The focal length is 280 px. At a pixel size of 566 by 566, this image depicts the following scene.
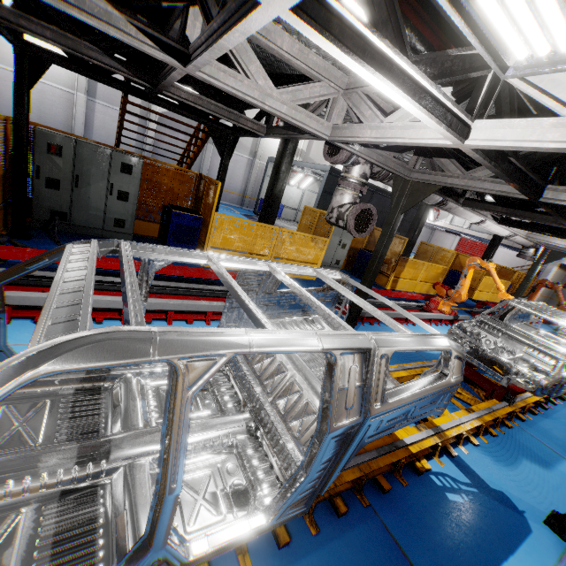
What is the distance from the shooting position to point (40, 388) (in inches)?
95.9

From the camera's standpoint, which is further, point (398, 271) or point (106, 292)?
point (398, 271)

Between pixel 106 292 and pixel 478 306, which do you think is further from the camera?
pixel 478 306

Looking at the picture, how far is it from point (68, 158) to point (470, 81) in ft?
25.4

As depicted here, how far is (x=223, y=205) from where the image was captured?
22078 millimetres

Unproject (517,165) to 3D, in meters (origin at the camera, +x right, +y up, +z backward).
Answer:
(2.56, 1.28, -3.09)

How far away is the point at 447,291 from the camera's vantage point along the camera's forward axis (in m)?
9.45

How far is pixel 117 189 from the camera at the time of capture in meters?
7.14

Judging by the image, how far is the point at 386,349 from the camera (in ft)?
6.27

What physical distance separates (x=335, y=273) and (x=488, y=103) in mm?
2085

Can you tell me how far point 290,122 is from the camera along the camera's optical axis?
12.4ft

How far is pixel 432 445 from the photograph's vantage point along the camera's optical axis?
3537 millimetres

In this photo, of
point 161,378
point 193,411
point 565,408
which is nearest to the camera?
point 193,411

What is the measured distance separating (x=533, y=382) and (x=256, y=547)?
5339 mm

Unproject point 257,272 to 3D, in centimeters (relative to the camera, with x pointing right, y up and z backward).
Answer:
(-26, 11, -294)

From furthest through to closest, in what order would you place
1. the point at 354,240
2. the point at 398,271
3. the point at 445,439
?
1. the point at 354,240
2. the point at 398,271
3. the point at 445,439

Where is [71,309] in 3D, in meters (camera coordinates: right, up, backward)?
(-0.95, -0.12, -1.26)

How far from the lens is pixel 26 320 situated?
371 centimetres

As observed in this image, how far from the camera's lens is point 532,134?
2133 mm

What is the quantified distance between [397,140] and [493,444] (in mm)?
4620

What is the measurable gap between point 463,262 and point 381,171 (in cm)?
1525

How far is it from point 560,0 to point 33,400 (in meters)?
4.35

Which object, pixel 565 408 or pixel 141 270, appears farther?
pixel 565 408
